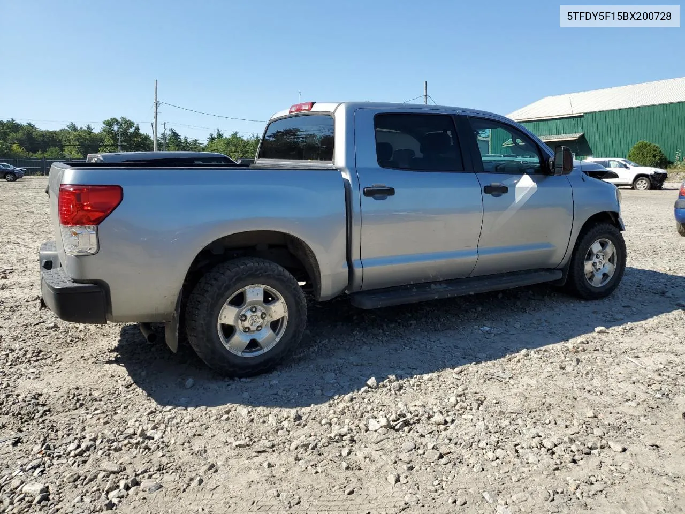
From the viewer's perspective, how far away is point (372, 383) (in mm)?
3756

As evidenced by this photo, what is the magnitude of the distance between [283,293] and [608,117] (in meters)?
41.7

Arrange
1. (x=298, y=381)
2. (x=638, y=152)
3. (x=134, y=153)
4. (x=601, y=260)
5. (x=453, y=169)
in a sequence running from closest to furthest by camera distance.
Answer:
(x=298, y=381)
(x=453, y=169)
(x=601, y=260)
(x=134, y=153)
(x=638, y=152)

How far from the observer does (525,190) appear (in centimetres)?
512

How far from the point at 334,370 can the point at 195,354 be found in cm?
116

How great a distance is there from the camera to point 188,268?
143 inches

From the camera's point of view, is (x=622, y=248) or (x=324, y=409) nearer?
(x=324, y=409)

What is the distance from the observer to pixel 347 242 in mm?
4191

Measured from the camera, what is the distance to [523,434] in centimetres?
310

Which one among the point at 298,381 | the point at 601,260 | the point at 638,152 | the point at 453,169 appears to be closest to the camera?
the point at 298,381

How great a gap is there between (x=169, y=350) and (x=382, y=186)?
215cm

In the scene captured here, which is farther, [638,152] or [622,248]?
[638,152]

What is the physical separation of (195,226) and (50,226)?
34.4 ft

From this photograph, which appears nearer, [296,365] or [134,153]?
[296,365]

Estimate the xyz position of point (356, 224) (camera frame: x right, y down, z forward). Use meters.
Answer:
(0.11, -0.24, 4.16)

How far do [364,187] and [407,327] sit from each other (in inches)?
57.0

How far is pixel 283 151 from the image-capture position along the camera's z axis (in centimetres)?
536

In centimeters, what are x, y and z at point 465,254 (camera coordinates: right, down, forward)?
(107, -2, 480)

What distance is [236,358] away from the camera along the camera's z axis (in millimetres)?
3811

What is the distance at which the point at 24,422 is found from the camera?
3.25m

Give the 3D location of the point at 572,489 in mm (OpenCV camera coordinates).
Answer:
(1082, 1090, 2586)

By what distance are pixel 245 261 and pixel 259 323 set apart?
0.45 metres

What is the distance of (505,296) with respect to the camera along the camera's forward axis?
592 cm
